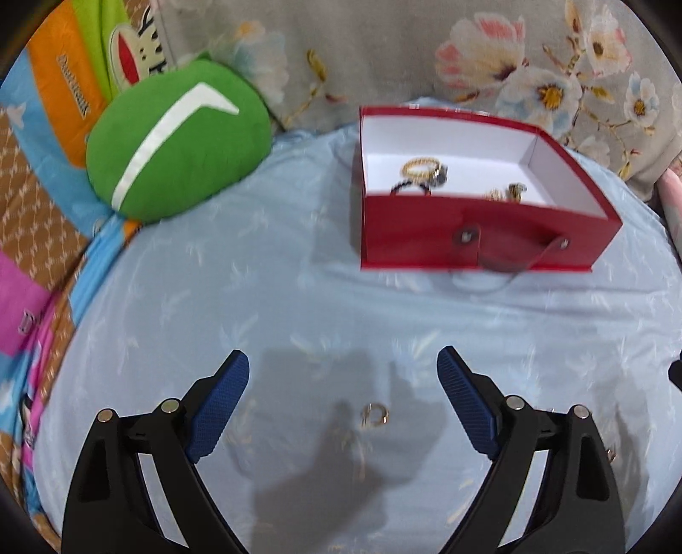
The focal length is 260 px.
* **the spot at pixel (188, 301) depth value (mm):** 257
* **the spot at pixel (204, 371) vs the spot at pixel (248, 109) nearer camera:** spot at pixel (204, 371)
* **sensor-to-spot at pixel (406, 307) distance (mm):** 233
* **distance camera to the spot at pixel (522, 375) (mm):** 175
